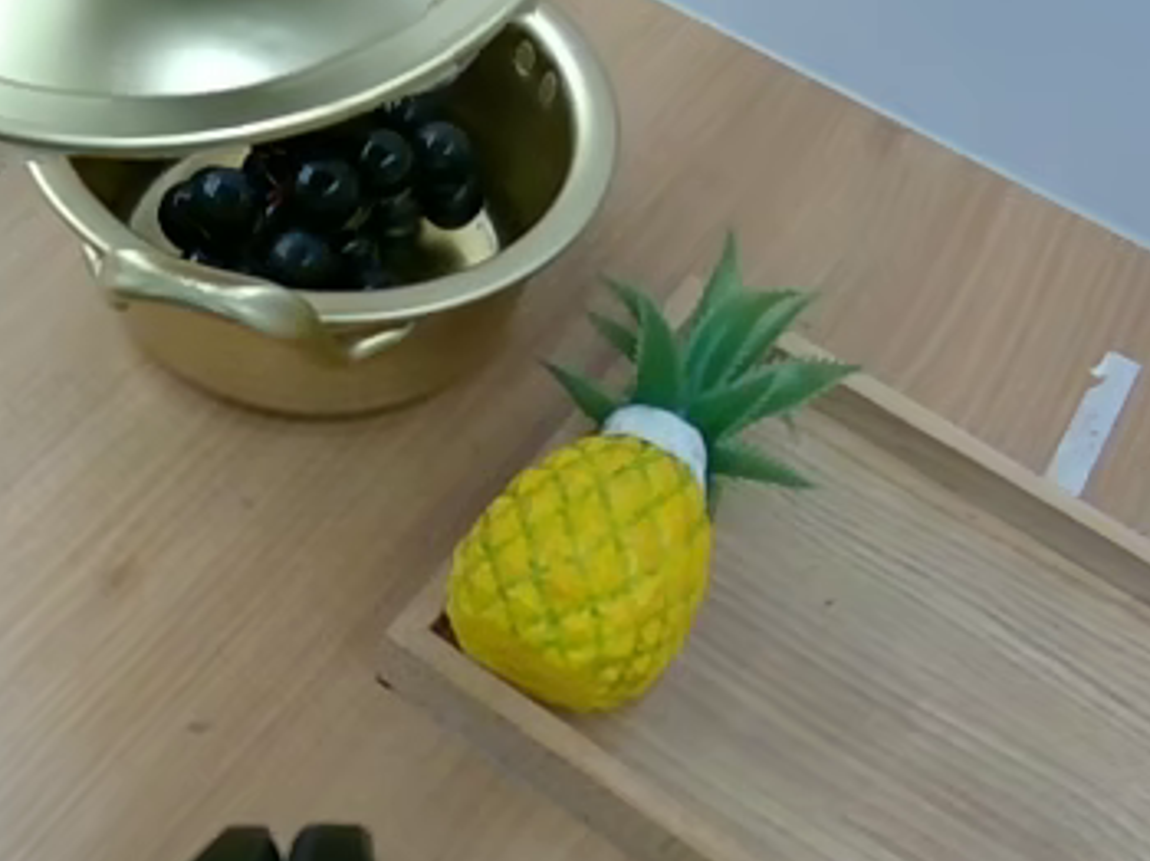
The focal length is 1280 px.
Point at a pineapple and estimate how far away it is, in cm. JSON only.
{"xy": [583, 570], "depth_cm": 28.8}
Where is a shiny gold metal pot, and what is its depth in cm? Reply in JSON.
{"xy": [553, 152], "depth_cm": 38.3}
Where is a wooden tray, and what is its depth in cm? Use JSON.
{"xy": [1125, 849], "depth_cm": 32.7}
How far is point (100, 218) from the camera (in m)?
0.320
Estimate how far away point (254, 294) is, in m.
0.286
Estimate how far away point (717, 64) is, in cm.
49.2
